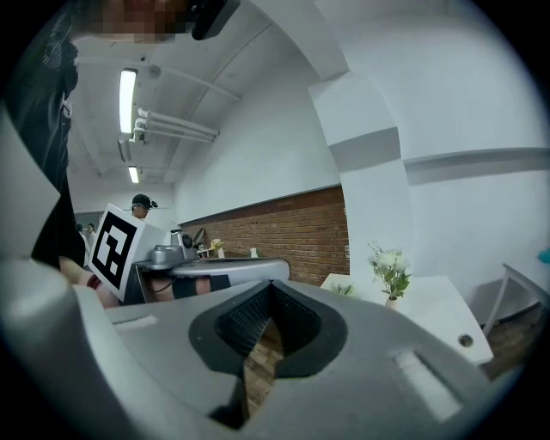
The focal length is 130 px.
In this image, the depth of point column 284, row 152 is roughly 4 feet.
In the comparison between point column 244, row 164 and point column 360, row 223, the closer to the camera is point column 360, row 223.
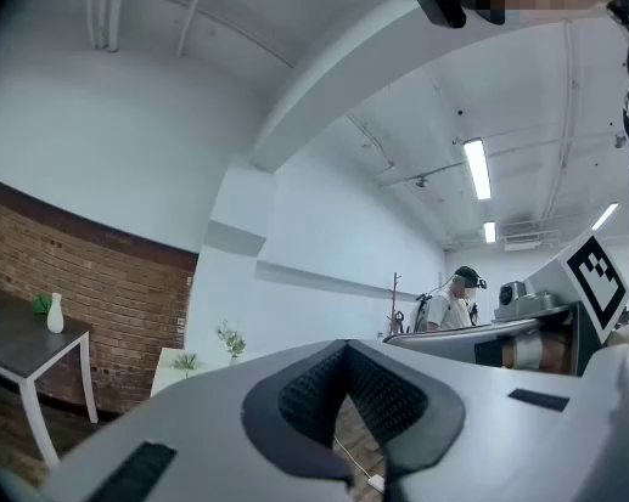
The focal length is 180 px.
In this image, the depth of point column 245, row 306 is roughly 4 feet.
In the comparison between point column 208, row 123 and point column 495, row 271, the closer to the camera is point column 208, row 123.
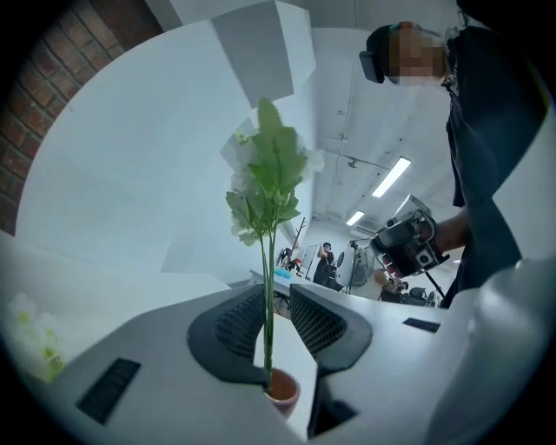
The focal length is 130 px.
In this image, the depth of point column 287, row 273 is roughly 5 feet.
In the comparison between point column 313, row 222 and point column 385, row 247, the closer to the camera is point column 385, row 247.
